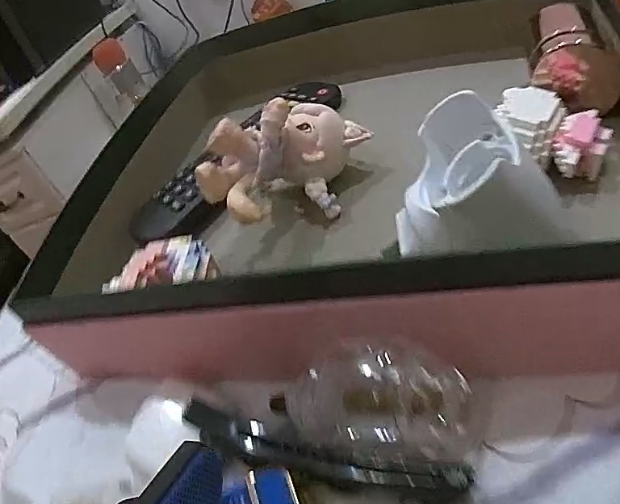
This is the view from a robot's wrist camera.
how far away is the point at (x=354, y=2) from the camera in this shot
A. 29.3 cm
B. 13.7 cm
A
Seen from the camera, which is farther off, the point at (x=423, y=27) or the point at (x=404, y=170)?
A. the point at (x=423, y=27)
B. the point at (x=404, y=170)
A
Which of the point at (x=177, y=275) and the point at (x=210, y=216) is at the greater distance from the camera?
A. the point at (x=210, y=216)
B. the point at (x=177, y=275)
A
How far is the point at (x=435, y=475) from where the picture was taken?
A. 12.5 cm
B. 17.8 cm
A
